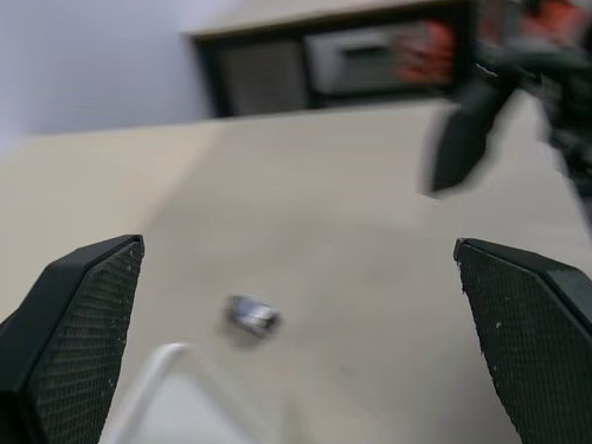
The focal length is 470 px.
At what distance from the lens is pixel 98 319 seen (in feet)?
0.243

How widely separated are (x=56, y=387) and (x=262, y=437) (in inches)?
8.66

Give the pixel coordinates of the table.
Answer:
[354,239]

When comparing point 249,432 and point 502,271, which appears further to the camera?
point 249,432

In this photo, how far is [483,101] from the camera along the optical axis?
0.705ft

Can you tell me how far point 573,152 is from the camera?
19.9cm

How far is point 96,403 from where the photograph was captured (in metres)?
0.073

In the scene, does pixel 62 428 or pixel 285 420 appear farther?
pixel 285 420

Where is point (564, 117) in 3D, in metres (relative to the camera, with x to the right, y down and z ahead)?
(0.107, -0.042, 0.190)

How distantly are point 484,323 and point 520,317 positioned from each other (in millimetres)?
14

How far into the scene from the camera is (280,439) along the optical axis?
25.7cm

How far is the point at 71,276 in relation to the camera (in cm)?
7.0

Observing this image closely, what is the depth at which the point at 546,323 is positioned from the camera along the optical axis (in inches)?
2.88

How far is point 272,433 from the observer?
10.24 inches

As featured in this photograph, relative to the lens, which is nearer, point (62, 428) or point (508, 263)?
point (62, 428)

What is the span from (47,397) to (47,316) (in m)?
0.011

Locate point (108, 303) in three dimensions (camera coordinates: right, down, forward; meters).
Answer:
(-0.032, 0.014, 0.079)
